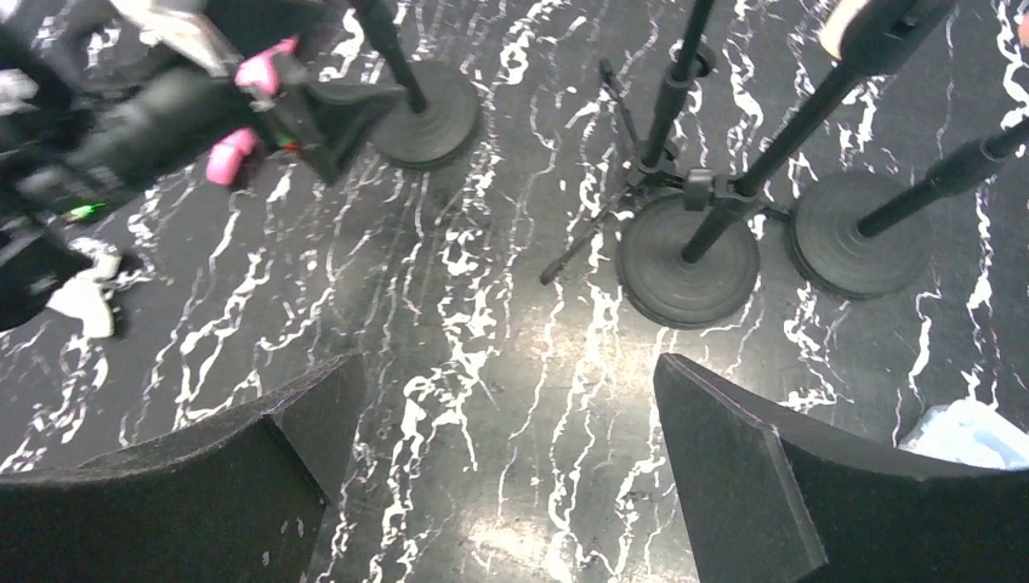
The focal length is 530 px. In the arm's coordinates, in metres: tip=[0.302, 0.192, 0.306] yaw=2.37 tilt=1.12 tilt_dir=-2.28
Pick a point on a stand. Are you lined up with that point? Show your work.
Stand: pixel (422, 134)
Where the gripper would land if it went straight down: (554, 406)
Error right in the image: about -0.112 m
Error up in the image: about 0.241 m
Image right, in the arm's axes = (cos(yaw), sin(yaw)) = (cos(2.37), sin(2.37)) = (-0.717, 0.697)
Image up, in the arm's axes = (-sin(yaw), cos(yaw)) = (-0.697, -0.717)
Move = error right * image right + error up * image up = -0.112 * (-0.717, 0.697) + 0.241 * (-0.697, -0.717) = (-0.088, -0.251) m
New position = tip + move = (0.302, 0.192) + (-0.088, -0.251) = (0.214, -0.059) m
Distance to move = sqrt((-0.088)^2 + (-0.251)^2) = 0.266 m
Lined up (within 0.02 m)? 0.266 >= 0.02, so no
